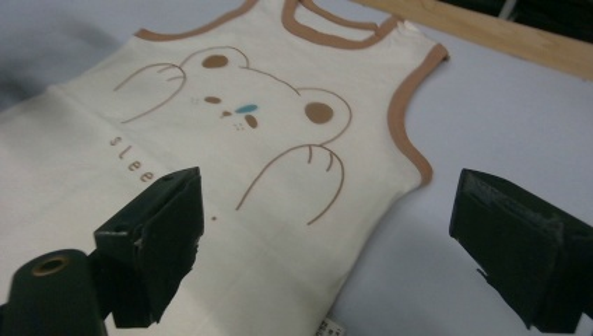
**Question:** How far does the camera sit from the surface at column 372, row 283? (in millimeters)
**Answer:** Approximately 149 millimeters

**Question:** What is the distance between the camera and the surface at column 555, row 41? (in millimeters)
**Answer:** Approximately 300 millimeters

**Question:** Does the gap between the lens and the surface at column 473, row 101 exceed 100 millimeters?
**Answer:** Yes

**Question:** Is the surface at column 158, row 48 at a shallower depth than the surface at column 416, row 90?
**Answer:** No

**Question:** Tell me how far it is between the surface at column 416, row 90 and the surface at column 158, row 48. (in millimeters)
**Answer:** Approximately 232 millimeters

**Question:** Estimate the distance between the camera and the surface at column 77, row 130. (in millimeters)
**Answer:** Approximately 221 millimeters

